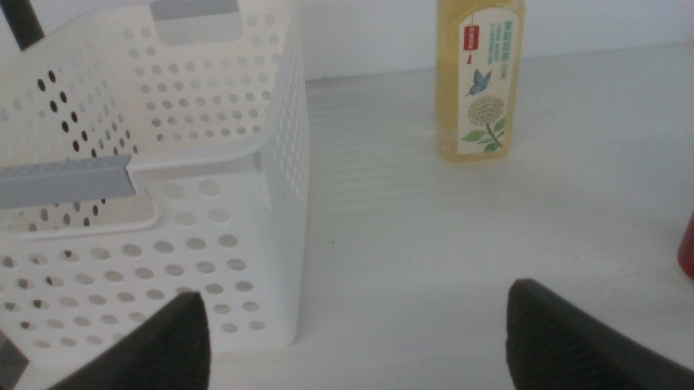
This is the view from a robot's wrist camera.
Query: Check: the spot at (349, 190) nearer than 70 centimetres to camera? Yes or no?
Result: Yes
Query: Check: the spot at (521, 124) nearer than 94 centimetres to camera? Yes or no?
Result: Yes
Query: Check: the spot at (232, 281) nearer than 20 centimetres to camera? Yes or no?
Result: No
Query: Check: the spot at (181, 164) nearer than 9 centimetres to camera? Yes or no?
Result: No
Query: Check: the spot at (613, 251) nearer than 42 centimetres to camera? Yes or no?
Result: Yes
Query: Check: the spot at (526, 114) nearer than 21 centimetres to camera? Yes or no?
Result: No
